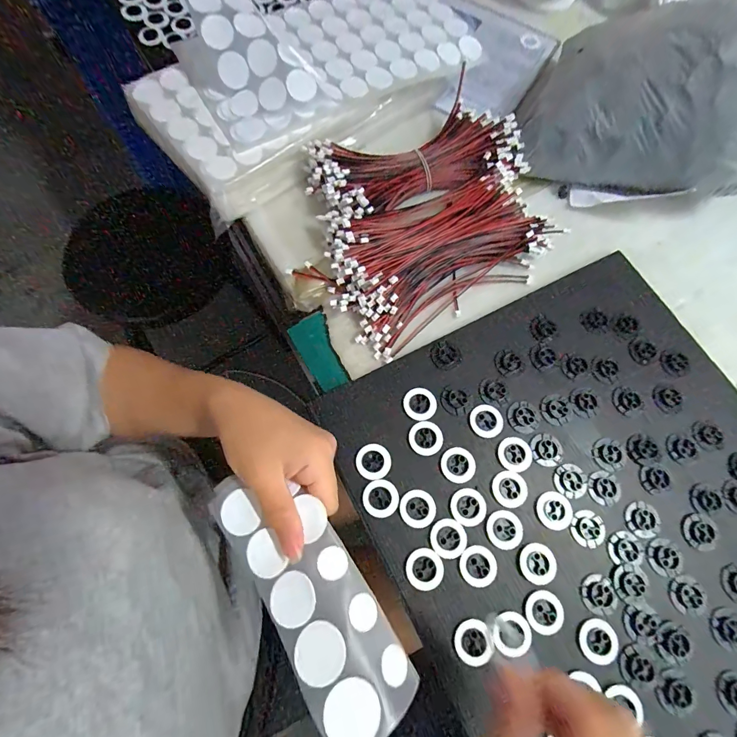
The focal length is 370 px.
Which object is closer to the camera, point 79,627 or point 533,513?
point 79,627

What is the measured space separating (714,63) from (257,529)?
51.2 cm

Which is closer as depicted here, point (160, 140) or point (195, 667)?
point (195, 667)

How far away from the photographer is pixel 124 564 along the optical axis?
24.2cm

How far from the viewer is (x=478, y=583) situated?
285 millimetres

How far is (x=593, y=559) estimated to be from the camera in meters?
0.30

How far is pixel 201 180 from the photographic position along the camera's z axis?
36.1 cm

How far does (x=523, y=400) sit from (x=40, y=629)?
1.167 ft

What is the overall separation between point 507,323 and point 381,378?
13.1cm

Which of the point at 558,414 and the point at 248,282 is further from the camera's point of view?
the point at 248,282

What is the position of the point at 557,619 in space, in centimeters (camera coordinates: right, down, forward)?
(14.0, 18.7, 27.8)

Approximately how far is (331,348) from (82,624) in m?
0.25

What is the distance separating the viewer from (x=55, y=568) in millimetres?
210

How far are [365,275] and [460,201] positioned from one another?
13.1 centimetres

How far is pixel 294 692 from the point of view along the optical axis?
0.30 metres

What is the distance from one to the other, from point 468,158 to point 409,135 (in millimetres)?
122

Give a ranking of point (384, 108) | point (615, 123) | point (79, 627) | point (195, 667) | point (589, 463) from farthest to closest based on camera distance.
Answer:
point (384, 108), point (615, 123), point (589, 463), point (195, 667), point (79, 627)

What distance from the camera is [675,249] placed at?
1.331ft

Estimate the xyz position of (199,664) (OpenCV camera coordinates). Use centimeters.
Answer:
(-12.2, 21.4, 27.1)

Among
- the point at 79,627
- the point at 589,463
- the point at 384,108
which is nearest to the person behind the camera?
the point at 79,627

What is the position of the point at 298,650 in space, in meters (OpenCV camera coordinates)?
(-0.039, 0.157, 0.208)

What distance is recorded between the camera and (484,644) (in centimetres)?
27.1

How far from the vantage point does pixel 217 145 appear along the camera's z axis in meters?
0.38
